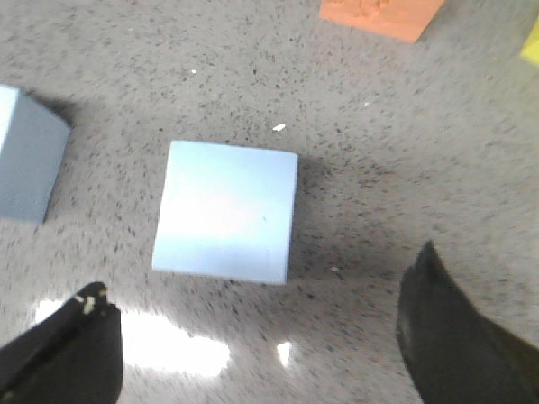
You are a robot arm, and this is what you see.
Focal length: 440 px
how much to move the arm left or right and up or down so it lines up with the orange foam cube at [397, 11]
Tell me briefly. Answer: Just 77 millimeters right and 76 millimeters up.
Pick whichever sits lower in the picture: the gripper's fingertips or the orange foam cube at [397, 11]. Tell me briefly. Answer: In the picture, the gripper's fingertips appear lower than the orange foam cube at [397, 11].
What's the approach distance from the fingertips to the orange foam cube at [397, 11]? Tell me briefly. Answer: That'd be 164 millimeters.
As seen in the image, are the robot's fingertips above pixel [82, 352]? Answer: Yes.
